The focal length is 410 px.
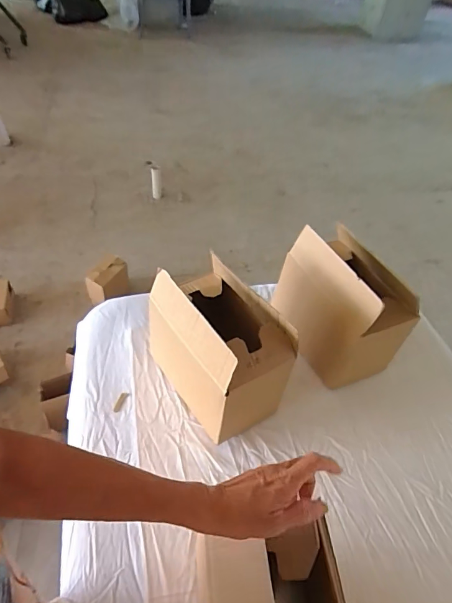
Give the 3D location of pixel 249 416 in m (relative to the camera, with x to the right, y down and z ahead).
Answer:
(0.040, 0.195, 0.690)

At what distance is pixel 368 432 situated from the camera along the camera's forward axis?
0.743 m

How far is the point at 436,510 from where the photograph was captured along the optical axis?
645 millimetres

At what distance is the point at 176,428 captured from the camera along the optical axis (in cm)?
70.2

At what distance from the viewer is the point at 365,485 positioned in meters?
0.664

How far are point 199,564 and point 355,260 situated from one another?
0.588 m

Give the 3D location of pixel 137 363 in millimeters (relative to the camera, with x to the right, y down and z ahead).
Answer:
(-175, 123, 805)

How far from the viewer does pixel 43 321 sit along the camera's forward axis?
1720mm

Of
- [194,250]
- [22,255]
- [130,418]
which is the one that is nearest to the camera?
[130,418]

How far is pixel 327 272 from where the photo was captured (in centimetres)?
72.9

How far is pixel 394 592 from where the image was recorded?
0.565 m

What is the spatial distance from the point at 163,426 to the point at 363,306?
39.2 cm

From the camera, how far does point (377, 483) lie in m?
0.668

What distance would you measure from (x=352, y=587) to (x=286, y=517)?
310mm

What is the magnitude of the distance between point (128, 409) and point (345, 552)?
413mm

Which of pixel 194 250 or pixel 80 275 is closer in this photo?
pixel 80 275

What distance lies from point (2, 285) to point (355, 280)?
1.585m

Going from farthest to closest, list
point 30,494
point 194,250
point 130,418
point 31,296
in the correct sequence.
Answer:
1. point 194,250
2. point 31,296
3. point 130,418
4. point 30,494

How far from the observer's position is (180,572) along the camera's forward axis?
0.554 m

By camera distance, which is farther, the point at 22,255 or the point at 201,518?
the point at 22,255

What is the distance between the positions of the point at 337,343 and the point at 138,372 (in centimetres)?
37.8

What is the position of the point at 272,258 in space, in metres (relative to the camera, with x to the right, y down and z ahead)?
(0.240, -0.221, 2.138)

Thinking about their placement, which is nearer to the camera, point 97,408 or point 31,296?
point 97,408
